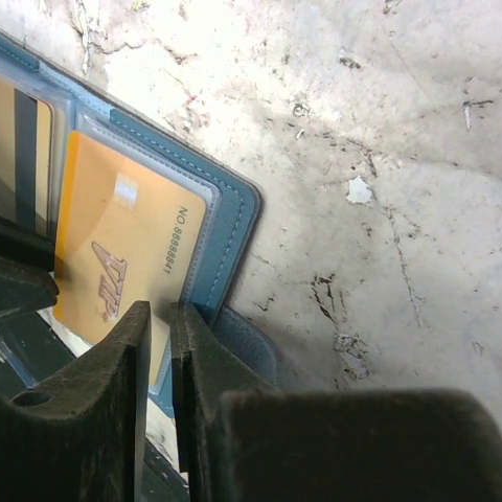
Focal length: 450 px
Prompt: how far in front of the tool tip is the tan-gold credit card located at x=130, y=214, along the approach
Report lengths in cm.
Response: 2.2

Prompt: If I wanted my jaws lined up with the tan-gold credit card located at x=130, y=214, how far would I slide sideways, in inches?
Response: left: 0.4

